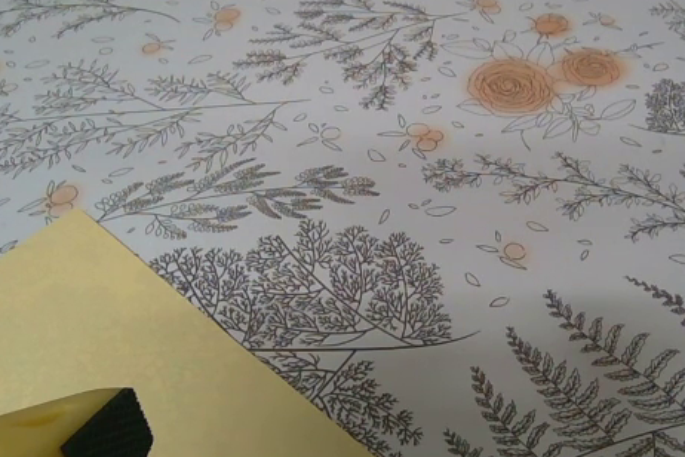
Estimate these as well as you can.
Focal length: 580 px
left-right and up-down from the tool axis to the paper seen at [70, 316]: Left by 0.118 m and down by 0.047 m.
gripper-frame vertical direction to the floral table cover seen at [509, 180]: Down.
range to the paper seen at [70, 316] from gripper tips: 0.153 m.
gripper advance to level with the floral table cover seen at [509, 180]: 0.141 m.
